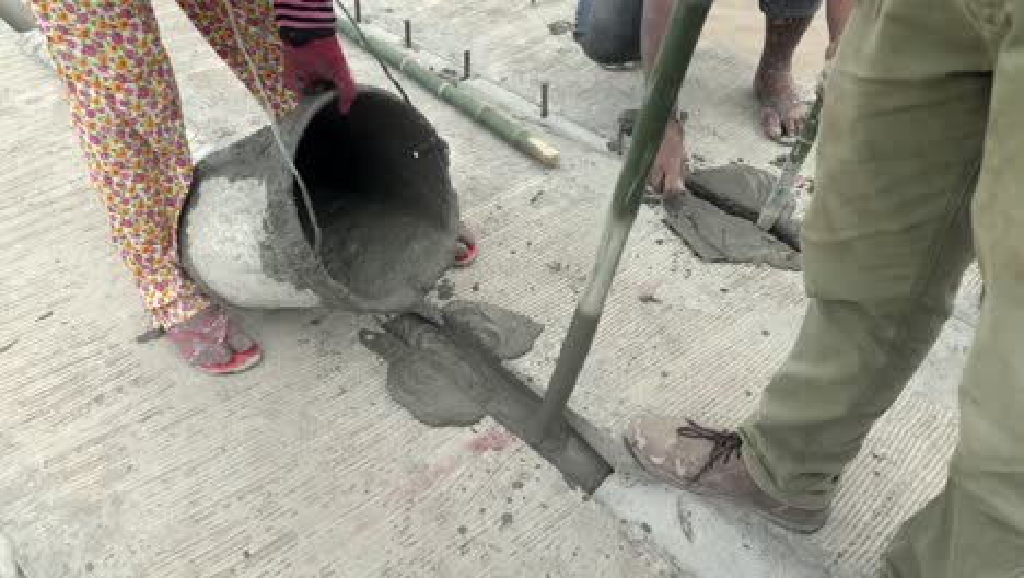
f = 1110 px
### Which is the more faraway one, the brown leather shoe or pixel 33,88?
pixel 33,88

### What depth would a depth sensor at the camera report for the pink sandal at 215,344 in m? Just the number.
1.65

### Say which is more distant from the camera: pixel 618,97 or pixel 677,430.
pixel 618,97

### Depth estimate for pixel 64,347, please. I need it in m. Just the number.
1.67

### Estimate how far the pink sandal at 215,344 lies from the brown leather shoe at 712,469 in the physical scene. I need it in m. Just the number.
0.74

